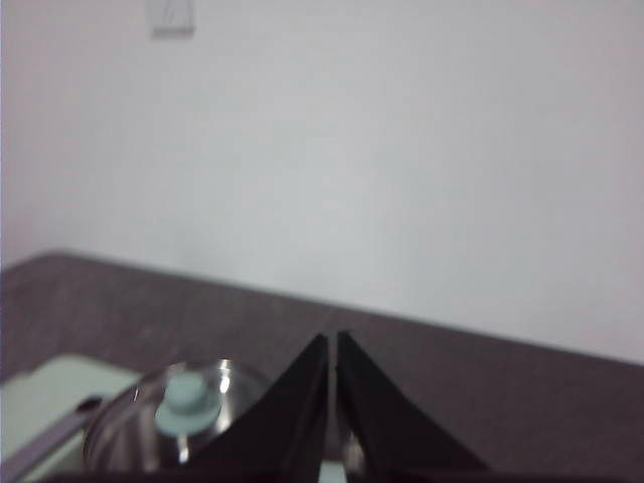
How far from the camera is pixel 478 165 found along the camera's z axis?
0.678 metres

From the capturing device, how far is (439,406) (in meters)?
0.600

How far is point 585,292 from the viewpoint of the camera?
0.689 metres

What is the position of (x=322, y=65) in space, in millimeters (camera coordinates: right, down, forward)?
(-12, -269, 704)

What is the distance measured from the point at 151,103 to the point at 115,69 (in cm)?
8.9

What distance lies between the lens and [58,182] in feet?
3.166

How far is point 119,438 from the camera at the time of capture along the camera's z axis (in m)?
0.386

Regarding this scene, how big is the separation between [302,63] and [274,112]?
9.1 cm

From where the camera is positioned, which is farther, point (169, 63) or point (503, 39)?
point (169, 63)

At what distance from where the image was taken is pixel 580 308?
700 millimetres

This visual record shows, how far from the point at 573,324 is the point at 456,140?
341mm

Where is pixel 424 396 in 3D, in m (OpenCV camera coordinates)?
(0.127, 0.213, 0.616)

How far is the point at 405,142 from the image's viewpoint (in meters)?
0.702

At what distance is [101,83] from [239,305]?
0.485m

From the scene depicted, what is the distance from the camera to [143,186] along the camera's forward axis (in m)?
0.895

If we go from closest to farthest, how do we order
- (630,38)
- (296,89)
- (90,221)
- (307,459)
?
(307,459), (630,38), (296,89), (90,221)

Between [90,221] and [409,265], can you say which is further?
[90,221]
